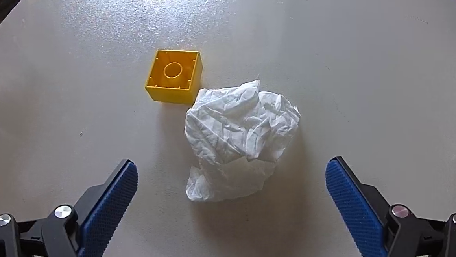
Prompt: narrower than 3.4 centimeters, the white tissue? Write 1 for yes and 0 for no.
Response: 0

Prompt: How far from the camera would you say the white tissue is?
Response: Somewhere near 12.4 centimeters.

